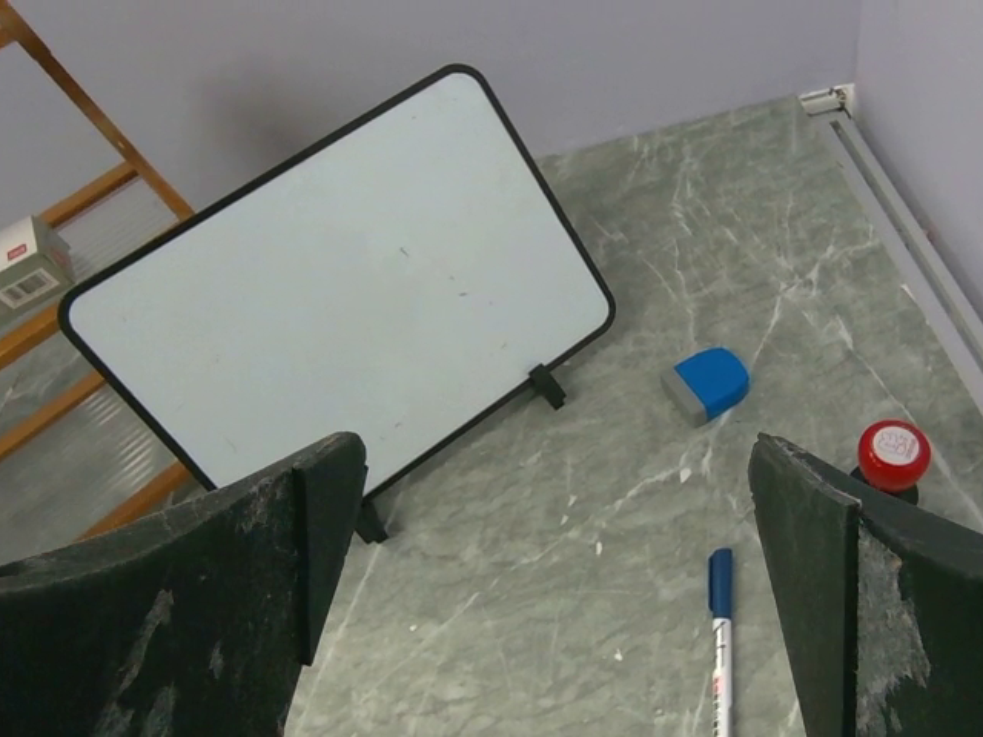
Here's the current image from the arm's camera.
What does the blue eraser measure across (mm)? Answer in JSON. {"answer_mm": 56}
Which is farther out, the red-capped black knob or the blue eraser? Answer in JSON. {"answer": "blue eraser"}
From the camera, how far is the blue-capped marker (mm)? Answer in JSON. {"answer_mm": 374}
